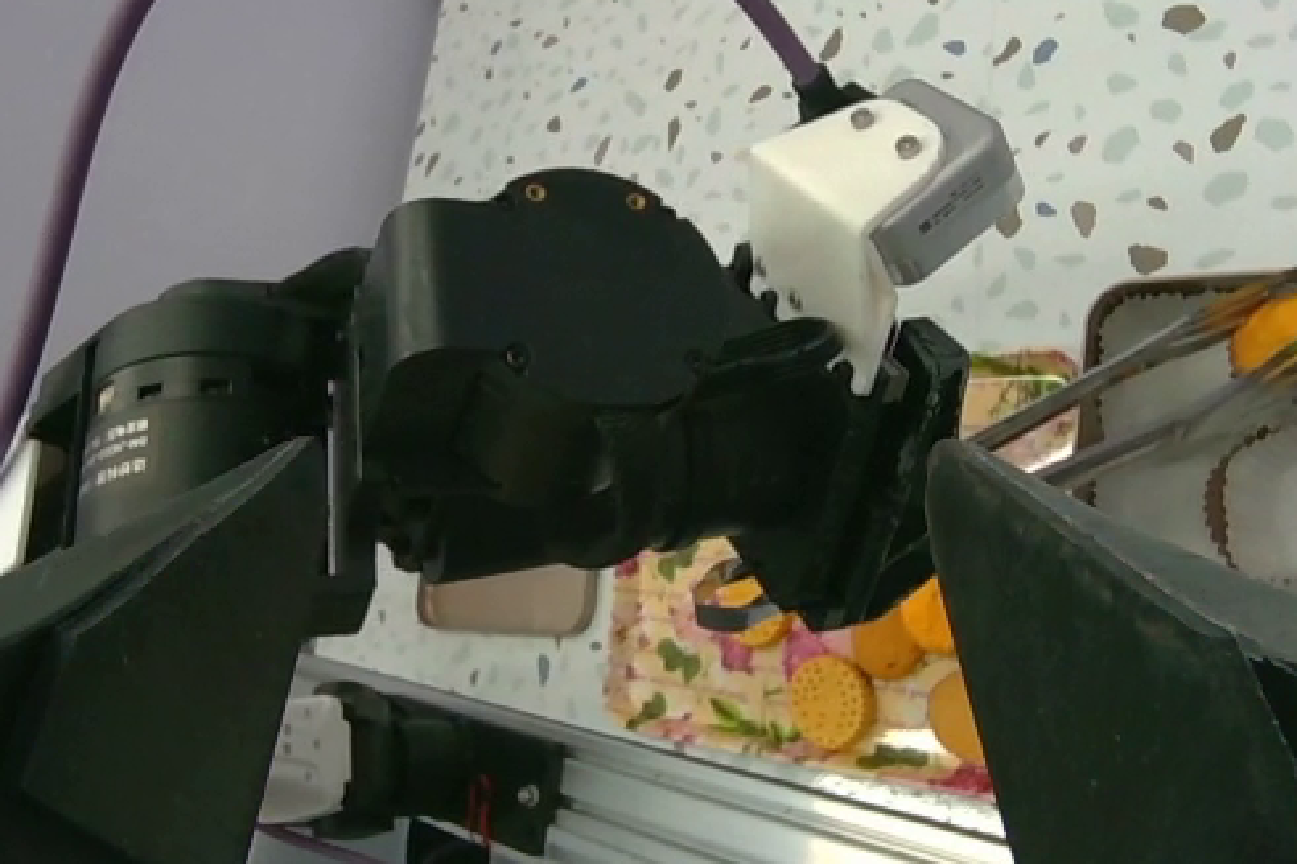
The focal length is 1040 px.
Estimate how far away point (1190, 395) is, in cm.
45.7
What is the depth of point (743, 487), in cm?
28.0
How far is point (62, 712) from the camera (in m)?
0.082
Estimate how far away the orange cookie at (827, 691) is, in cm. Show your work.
Physical size: about 4.5 cm
Opposite edges: (811, 659), (852, 742)
Apparent size = sqrt((852 - 811)^2 + (742 - 659)^2) = 93 px
Depth = focal length * physical size / apparent size = 1040 * 4.5 / 93 = 50.3 cm
